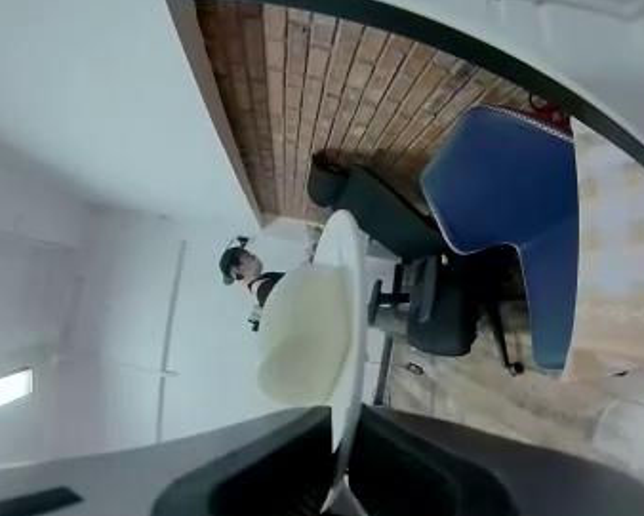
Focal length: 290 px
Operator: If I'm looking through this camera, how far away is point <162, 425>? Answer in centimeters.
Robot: 227.0 centimeters
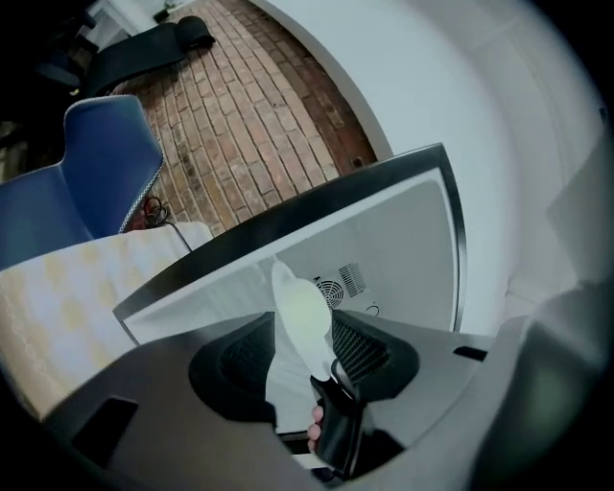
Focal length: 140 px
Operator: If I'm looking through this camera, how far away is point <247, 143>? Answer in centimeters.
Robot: 43.4 centimeters
